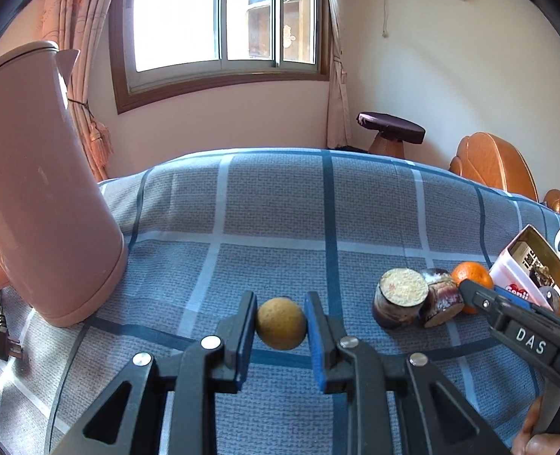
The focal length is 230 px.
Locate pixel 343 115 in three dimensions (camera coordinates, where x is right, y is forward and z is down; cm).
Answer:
(61.0, 200.9, -109.6)

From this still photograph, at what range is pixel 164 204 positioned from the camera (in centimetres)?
22.3

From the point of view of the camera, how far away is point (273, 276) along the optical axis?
0.606 ft

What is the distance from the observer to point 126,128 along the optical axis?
69.8 centimetres

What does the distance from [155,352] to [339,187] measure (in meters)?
0.211

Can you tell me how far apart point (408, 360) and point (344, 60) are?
258.6 centimetres

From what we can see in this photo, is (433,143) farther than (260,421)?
Yes

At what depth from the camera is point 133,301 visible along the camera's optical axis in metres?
0.157

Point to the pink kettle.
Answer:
[41, 194]

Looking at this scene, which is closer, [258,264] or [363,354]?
[363,354]

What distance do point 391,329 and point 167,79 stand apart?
1.151 m

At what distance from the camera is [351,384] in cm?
6.0

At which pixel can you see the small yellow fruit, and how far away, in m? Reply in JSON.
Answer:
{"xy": [281, 324], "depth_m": 0.097}

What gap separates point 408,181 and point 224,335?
0.229 meters

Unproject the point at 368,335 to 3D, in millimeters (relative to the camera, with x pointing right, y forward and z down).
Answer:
(64, 143, 76)

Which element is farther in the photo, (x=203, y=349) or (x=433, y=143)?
(x=433, y=143)

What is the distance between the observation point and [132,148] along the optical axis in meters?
0.760

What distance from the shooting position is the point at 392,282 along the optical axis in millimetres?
139

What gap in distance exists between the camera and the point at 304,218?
0.700 feet
